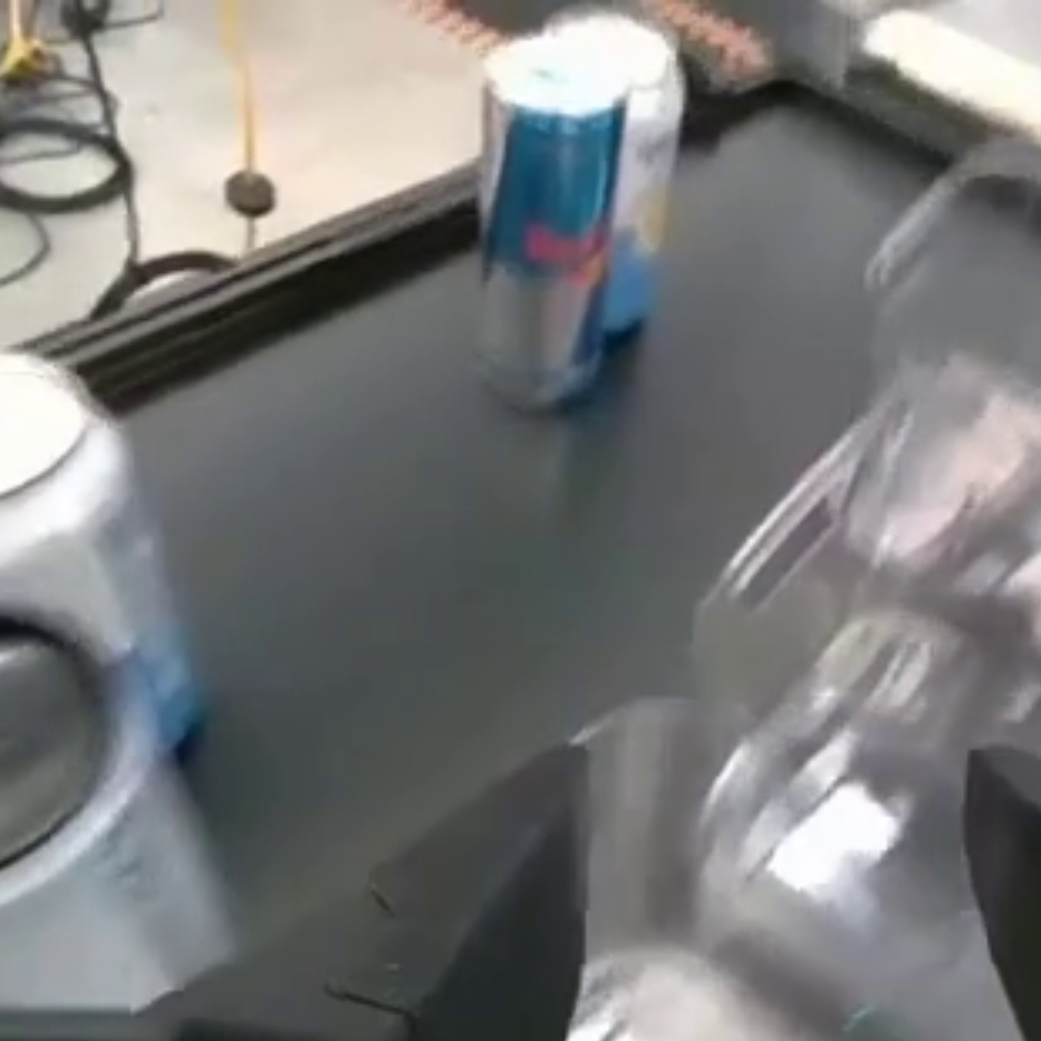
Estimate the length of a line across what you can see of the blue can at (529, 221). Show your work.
Real span ≈ 4.9 cm
Edge pixels: (482, 219), (609, 226)
Span in the image = √((609 - 482)² + (226 - 219)²) = 127 px
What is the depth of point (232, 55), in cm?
232.8
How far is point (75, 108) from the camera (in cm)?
210.3
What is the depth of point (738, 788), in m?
0.364
